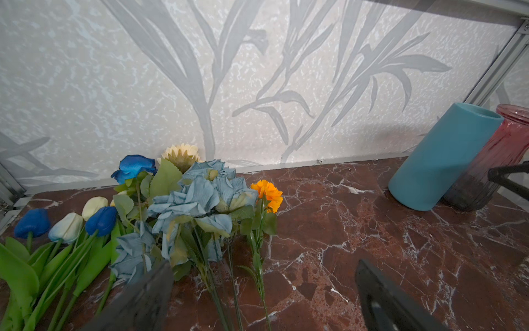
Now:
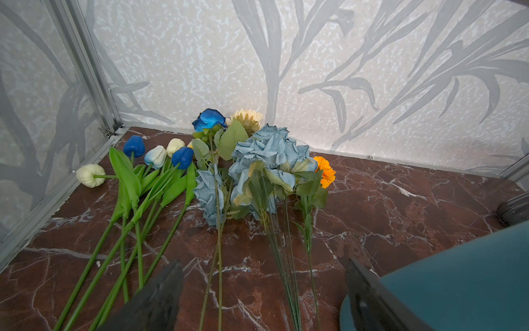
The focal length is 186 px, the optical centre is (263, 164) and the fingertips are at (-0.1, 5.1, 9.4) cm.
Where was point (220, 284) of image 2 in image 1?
out of view
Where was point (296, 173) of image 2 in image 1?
[234, 210]
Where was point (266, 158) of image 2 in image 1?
[185, 212]
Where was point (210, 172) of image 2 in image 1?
[136, 234]
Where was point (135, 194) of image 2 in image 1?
[27, 296]
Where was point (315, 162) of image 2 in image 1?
[253, 192]
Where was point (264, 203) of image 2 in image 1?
[202, 256]
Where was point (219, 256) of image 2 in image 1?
out of view
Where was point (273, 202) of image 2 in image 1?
[218, 246]
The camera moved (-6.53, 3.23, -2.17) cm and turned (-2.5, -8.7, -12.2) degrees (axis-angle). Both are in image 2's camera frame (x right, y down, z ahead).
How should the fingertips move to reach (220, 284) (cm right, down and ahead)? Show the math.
In image 1: out of view, so can't triangulate
Estimated depth: about 25.0 cm
Right of the camera: about -5.9 cm
Down from the camera: about 15.1 cm
From the fingertips = (right, down, depth) - fingertips = (-5.9, 15.1, 25.0) - (-0.1, 5.1, 9.4) = (-5.8, 10.0, 15.6) cm
Between the fingers? no
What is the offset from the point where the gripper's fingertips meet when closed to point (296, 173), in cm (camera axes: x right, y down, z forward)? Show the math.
In image 1: (234, 210)
Lens distortion: small
Corrected for the turn = (234, 210) rotated by (2.5, 8.7, 12.2) degrees = (254, 197)
Disparity in x = 254 - 296 = -42 px
Pixels from centre = 254 - 263 = -9 px
Depth = (focal length * move right - pixels from centre * move ahead) / disparity = (186 * (-6.53) - (-9) * (-2.17)) / (-42) = (-1214.58 - 19.53) / (-42) = -1234.11 / (-42) = 29.4 cm
Right of the camera = (x - centre x) * depth / focal length = (296 - 263) * 29.4 / 186 = 5.2 cm
Down from the camera = (y - centre y) * depth / focal length = (173 - 164) * 29.4 / 186 = 1.4 cm
From the fingertips = (right, down, depth) - fingertips = (5.2, 1.4, 29.4) - (-0.1, 5.1, 9.4) = (5.3, -3.7, 20.0) cm
Between the fingers? no
